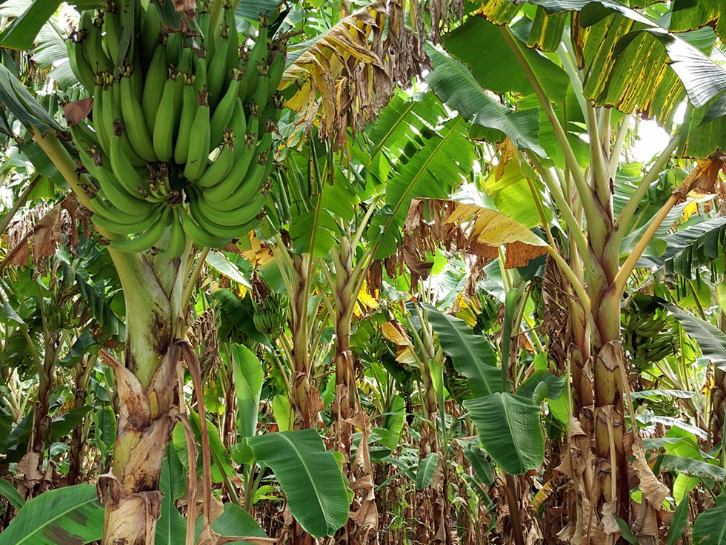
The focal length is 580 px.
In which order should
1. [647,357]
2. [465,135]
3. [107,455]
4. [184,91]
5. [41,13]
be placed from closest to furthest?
[184,91] < [41,13] < [465,135] < [647,357] < [107,455]

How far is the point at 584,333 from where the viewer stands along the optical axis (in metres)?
2.57

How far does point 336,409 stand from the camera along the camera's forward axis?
10.3 ft

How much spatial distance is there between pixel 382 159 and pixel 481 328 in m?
2.28

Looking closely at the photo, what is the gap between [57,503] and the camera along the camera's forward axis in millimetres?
1688

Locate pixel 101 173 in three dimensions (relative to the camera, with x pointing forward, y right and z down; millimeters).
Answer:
(1286, -584, -220)

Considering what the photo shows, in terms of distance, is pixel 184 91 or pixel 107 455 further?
pixel 107 455

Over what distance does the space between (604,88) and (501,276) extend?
2.03 meters

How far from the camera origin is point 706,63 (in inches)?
68.4

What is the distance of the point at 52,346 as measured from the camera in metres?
4.25

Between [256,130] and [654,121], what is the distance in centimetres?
151

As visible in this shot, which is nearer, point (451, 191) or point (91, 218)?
point (91, 218)

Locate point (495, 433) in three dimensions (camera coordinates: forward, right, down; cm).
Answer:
(243, 56, 68)

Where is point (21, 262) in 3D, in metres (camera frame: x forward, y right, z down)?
(2.29, -1.35, -0.04)

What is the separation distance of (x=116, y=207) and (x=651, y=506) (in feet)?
6.71

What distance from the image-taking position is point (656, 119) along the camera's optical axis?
204cm

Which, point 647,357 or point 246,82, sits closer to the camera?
point 246,82

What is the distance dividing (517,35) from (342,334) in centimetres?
179

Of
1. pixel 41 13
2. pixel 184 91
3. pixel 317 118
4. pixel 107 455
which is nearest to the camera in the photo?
pixel 184 91

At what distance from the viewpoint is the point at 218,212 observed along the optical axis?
1.40 meters

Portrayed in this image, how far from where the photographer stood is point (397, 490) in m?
6.93

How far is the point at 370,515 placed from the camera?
2.87 m

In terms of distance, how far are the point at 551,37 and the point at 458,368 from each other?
69.5 inches
